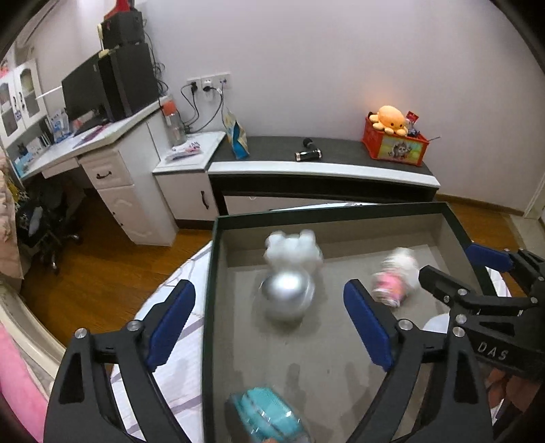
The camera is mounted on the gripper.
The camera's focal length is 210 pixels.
For the white-and-silver figurine at (290,276) and the dark-rimmed box at (342,211), whose distance to the camera is larger? That's the dark-rimmed box.
Estimate the camera's range to the surface at (215,126). I'd estimate 110.6 centimetres.
Depth to the surface at (219,152), please. Looks like 102.4 centimetres.
From this vantage point, how far off is the surface at (226,62)? The camera is 82.3 centimetres from the surface at (226,62).
